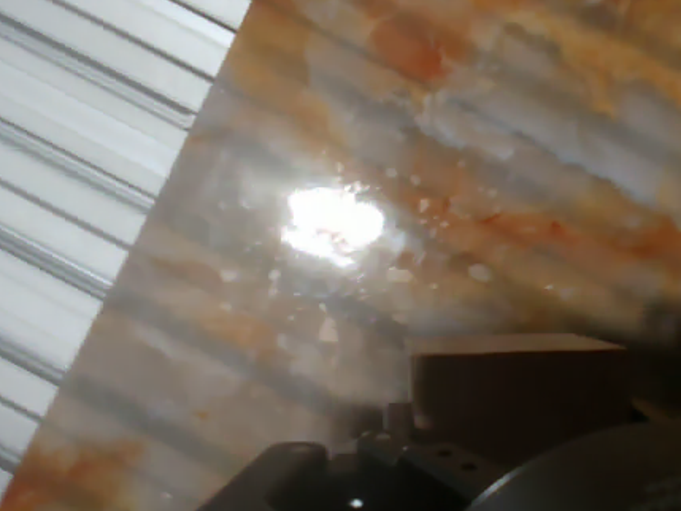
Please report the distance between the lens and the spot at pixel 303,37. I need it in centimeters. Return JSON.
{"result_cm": 35.5}
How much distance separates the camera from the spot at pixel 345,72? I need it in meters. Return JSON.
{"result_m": 0.354}
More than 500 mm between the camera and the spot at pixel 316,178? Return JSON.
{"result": false}
